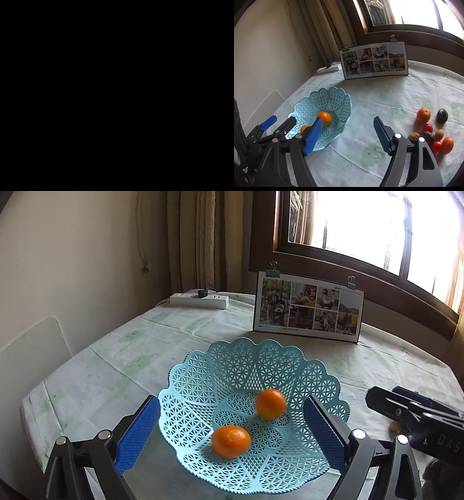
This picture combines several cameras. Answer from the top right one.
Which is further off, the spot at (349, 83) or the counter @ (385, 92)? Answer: spot at (349, 83)
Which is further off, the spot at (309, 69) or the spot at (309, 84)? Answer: spot at (309, 69)
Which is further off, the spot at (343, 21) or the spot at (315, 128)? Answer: spot at (343, 21)
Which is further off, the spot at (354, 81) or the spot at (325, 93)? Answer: spot at (354, 81)
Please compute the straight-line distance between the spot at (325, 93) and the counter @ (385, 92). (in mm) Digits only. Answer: 202
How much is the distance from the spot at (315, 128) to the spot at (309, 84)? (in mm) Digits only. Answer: 481
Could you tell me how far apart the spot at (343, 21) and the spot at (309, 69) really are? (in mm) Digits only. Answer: 590
